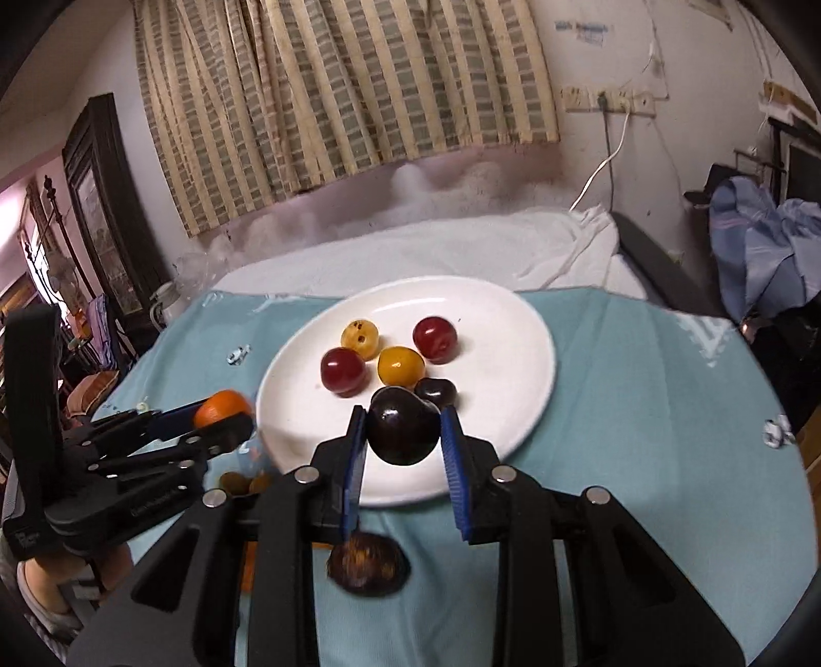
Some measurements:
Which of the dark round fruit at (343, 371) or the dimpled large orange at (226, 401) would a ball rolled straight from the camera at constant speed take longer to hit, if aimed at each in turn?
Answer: The dark round fruit.
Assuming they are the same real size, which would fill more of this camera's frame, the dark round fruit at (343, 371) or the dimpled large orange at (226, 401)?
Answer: The dimpled large orange.
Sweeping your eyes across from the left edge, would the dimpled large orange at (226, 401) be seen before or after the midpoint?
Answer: Before.
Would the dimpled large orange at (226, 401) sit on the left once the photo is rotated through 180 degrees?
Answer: No.
